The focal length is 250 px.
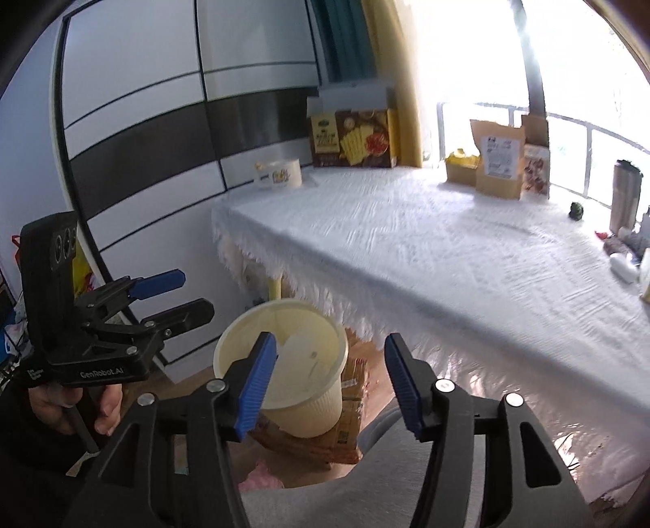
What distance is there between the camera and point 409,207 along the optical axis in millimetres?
464

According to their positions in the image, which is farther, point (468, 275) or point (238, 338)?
point (238, 338)

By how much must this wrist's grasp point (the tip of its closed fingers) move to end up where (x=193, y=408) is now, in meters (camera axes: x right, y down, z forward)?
(-0.043, 0.006, -0.068)

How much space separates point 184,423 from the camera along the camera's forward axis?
6.0 centimetres

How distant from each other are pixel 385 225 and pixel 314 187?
0.354m

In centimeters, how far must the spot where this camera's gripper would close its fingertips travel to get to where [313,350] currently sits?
36.1

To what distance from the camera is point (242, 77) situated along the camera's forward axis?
71.0 cm

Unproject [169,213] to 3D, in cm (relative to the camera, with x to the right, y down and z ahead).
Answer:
(-57.5, -21.4, 75.1)

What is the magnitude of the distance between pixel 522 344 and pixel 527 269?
0.426 ft

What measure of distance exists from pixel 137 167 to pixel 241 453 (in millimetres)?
1069

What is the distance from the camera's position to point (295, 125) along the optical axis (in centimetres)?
94.8

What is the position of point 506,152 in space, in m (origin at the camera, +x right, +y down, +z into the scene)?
(0.413, -0.276, 0.418)

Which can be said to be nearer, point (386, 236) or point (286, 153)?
point (386, 236)

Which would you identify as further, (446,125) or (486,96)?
(446,125)

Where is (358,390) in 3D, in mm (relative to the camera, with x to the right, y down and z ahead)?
(75, 291, 563)

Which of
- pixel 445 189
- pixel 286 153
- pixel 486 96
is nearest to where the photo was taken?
pixel 445 189

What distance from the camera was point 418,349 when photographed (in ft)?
0.860

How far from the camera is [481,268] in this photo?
26.2 cm

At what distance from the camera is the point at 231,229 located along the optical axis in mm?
679

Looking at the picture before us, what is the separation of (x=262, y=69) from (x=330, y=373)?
108.7 centimetres

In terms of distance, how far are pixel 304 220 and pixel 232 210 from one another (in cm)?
26.2

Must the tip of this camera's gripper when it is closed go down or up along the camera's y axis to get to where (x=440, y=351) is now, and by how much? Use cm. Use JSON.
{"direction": "down", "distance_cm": 4.8}

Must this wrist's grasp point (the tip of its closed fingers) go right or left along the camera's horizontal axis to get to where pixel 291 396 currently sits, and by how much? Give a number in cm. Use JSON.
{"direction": "left", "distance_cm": 6.3}

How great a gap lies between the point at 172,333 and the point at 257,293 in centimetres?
87.2

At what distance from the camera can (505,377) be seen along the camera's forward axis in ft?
0.577

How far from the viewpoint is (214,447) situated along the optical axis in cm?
4.8

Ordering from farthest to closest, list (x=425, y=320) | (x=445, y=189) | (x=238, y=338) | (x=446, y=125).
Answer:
1. (x=446, y=125)
2. (x=445, y=189)
3. (x=238, y=338)
4. (x=425, y=320)
